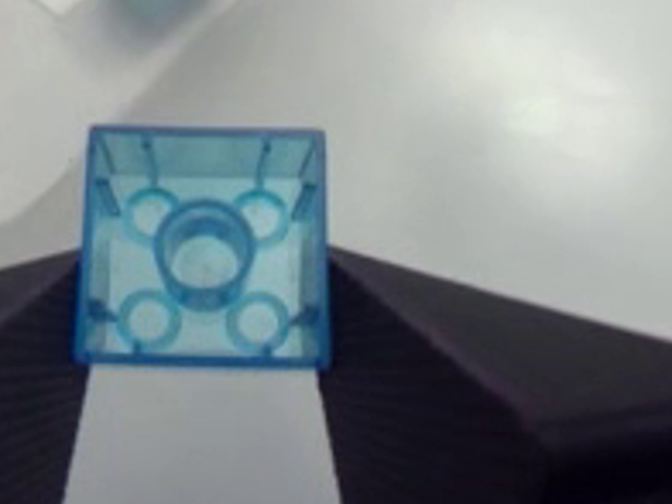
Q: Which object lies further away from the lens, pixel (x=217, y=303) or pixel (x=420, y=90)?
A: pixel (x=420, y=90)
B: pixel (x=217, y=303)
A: A
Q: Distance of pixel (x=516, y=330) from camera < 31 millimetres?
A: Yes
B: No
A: B
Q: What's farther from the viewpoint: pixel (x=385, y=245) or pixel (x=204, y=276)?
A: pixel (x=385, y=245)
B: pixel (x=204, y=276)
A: A
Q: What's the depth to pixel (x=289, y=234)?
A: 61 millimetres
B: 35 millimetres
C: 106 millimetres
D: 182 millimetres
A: C
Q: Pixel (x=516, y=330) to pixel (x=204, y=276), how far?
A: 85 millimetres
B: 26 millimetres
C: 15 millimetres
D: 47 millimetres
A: D
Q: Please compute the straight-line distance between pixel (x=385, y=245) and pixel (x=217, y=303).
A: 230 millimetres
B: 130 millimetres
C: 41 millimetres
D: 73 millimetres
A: B
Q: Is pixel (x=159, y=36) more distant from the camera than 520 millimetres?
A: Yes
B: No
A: B
